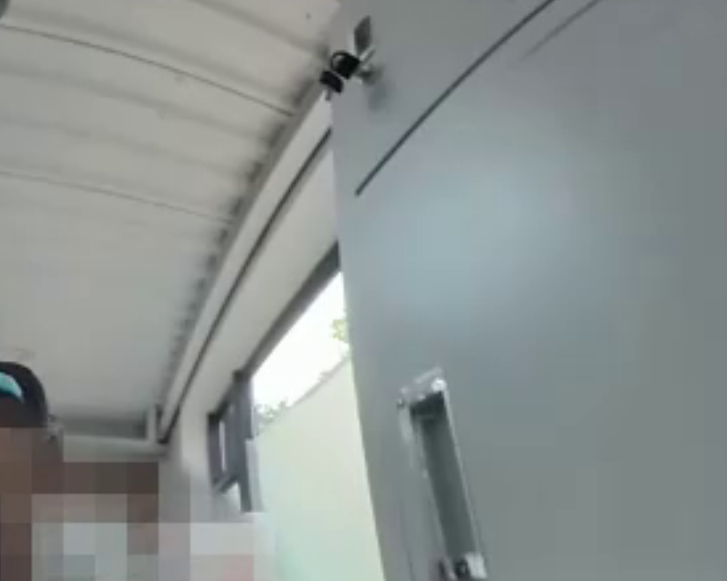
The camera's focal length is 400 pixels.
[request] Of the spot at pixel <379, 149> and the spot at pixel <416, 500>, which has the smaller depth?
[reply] the spot at pixel <416, 500>
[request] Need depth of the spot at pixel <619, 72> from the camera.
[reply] ~5.9 inches
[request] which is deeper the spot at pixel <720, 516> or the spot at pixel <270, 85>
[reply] the spot at pixel <270, 85>
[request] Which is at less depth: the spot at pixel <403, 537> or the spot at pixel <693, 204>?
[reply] the spot at pixel <693, 204>
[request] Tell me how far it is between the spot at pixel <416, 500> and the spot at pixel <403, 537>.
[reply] ~1.0 inches
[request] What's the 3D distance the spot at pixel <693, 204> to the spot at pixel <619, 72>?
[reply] ~3.0 inches
